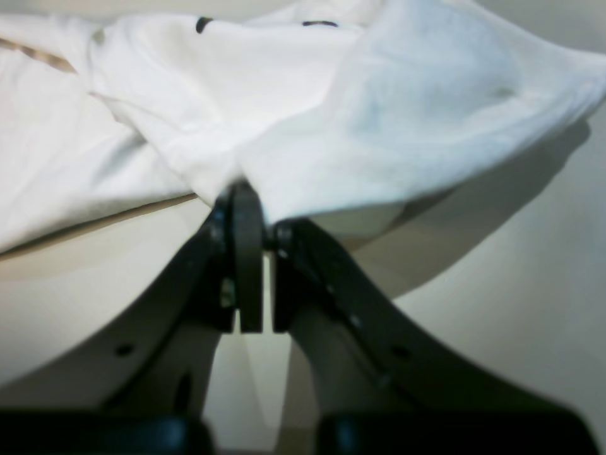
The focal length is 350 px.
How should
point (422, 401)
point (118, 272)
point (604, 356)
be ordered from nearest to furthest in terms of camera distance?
1. point (422, 401)
2. point (604, 356)
3. point (118, 272)

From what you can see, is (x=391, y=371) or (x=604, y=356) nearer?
(x=391, y=371)

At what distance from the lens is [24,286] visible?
0.849 ft

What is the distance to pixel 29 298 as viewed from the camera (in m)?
0.256

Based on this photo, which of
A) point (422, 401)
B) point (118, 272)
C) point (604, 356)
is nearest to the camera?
point (422, 401)

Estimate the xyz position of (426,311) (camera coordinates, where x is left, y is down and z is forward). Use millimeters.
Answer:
(-66, 45, 191)

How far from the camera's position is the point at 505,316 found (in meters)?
0.183

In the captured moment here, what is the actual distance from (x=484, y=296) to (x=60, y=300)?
0.285 meters

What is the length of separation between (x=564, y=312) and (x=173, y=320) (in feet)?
0.630

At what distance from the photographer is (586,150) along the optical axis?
7.30 inches

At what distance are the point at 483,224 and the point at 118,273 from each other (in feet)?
0.772

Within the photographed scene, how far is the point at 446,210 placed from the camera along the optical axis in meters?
0.195

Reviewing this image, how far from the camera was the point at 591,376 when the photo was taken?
0.171m

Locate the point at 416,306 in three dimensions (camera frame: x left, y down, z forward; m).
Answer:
(-0.061, 0.043, 0.191)

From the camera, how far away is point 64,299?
248 mm

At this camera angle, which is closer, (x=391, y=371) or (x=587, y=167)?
(x=391, y=371)

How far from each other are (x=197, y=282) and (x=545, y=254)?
182 mm

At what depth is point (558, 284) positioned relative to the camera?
0.591 ft

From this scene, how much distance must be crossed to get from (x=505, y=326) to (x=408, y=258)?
57 mm

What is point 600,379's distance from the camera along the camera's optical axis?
17.0cm

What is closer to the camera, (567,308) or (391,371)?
(391,371)

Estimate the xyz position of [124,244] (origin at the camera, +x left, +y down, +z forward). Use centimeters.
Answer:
(12.8, 1.2, 23.9)

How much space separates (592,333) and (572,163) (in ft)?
0.278
